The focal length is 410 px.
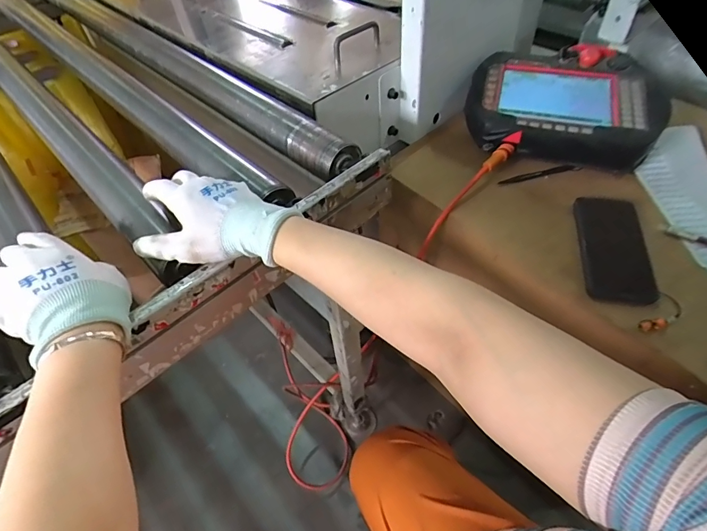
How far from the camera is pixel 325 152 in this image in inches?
19.31

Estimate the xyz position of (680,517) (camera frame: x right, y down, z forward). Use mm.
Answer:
(141, 109, 177)

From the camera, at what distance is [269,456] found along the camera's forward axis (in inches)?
38.04

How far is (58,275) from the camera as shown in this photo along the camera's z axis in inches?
12.98

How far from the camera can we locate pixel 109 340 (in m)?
0.309

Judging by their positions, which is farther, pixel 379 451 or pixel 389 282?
pixel 379 451

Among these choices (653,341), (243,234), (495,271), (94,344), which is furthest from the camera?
(495,271)

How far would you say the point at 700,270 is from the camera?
52.2cm

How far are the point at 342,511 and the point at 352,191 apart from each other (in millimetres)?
733

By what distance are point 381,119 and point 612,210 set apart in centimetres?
36.5

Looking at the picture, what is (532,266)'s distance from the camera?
1.763ft

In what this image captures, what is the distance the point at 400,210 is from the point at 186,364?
2.477ft

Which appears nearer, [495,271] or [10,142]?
[495,271]

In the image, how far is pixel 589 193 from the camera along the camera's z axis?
643 mm

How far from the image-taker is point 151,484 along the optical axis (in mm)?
944

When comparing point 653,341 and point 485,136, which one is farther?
point 485,136

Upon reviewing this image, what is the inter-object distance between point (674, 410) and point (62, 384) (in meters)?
0.348

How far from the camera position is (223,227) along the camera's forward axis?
0.361 m

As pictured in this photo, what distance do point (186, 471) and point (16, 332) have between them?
0.775 m

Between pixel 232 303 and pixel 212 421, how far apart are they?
71.8 centimetres

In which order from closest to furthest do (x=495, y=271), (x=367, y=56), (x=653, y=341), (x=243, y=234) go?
(x=243, y=234), (x=653, y=341), (x=495, y=271), (x=367, y=56)

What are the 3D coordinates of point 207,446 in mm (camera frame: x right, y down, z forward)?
(-351, 432, 983)

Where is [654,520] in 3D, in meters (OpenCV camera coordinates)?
(0.137, 0.116, 0.186)
